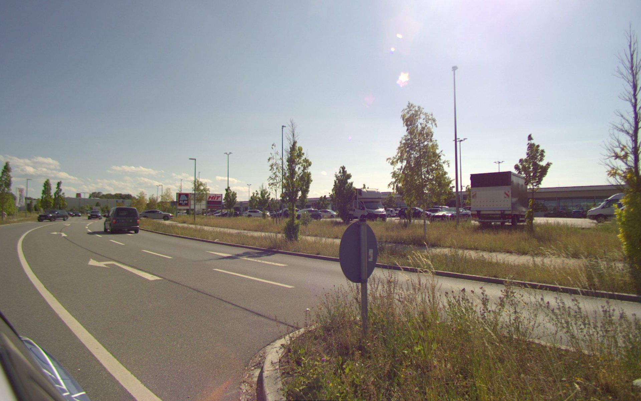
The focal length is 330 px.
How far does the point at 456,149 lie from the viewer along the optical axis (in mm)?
22385

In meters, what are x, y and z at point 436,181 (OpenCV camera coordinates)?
(6.14, -0.88, 16.89)

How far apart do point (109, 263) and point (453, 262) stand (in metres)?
10.1

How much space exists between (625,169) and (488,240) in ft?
21.1

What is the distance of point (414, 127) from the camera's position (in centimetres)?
1818

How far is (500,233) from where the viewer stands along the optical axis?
16960 mm

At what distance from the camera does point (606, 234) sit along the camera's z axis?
15.6m

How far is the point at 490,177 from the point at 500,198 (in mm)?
1410

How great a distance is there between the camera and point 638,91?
7186 mm

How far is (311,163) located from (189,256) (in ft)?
20.7

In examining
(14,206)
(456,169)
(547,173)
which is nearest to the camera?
(547,173)

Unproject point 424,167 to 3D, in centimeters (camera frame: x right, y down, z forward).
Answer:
(538, -154, 1654)

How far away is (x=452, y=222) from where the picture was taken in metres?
22.7

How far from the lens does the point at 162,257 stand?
35.4 ft

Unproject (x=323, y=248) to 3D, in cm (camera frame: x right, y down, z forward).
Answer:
(28, 175, 1222)

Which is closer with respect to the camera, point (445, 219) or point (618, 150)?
point (618, 150)

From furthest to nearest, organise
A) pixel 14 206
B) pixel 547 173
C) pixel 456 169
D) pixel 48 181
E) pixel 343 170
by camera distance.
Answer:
1. pixel 14 206
2. pixel 48 181
3. pixel 343 170
4. pixel 456 169
5. pixel 547 173

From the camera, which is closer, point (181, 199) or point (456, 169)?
point (456, 169)

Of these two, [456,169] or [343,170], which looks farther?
[343,170]

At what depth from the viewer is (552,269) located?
813 cm

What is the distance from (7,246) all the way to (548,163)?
26453mm

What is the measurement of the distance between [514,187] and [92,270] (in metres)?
21.0

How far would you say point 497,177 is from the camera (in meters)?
20.3
